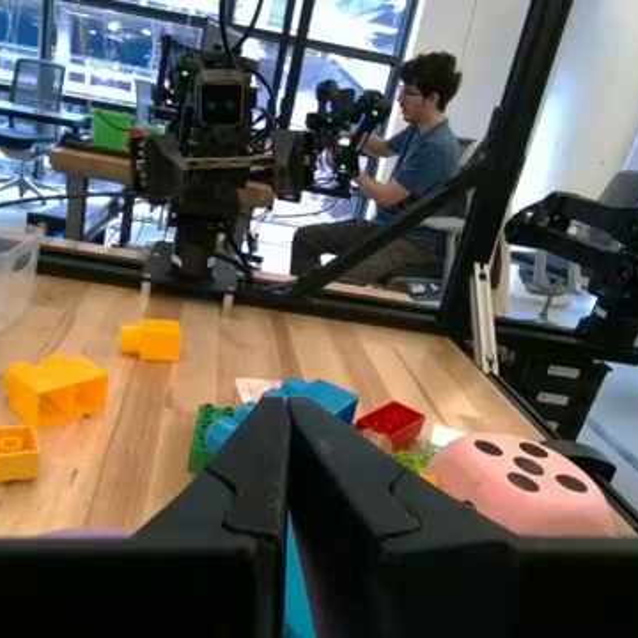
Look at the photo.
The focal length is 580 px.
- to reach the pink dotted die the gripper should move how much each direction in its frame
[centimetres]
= 14.0 right, 13.5 down, 16.6 forward
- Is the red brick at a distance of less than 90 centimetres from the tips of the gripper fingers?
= Yes
